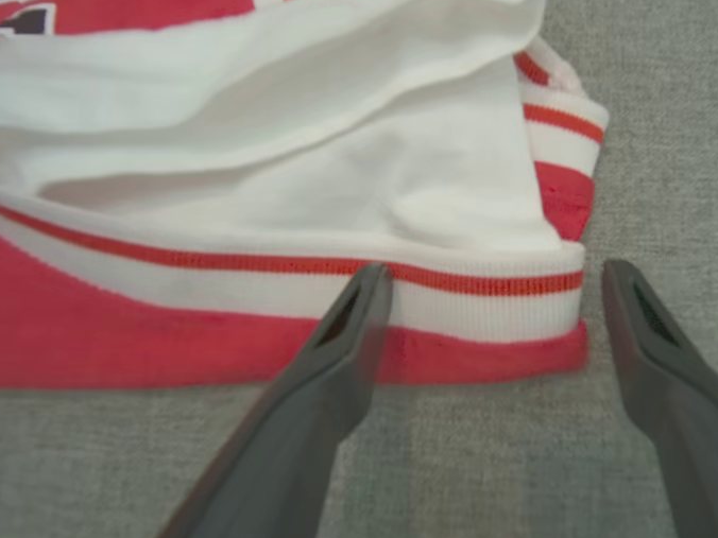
Query: Point (622,517) is how far from point (240,464)?
1) 7.0 cm
2) 10.1 cm
Result: 1)
Query: Looking at this photo, what's the depth of point (119,378)?
1) 12.4 cm
2) 6.9 cm
Result: 1)
Query: How much farther away does point (45,512) sit than point (622,517)?
Result: 2.9 cm.
Query: Give me the depth of point (640,414).
1) 7.7 cm
2) 4.5 cm
Result: 1)
Query: What is the depth value of point (240,464)?
1) 4.0 cm
2) 11.8 cm
3) 2.3 cm
4) 6.9 cm
Result: 4)
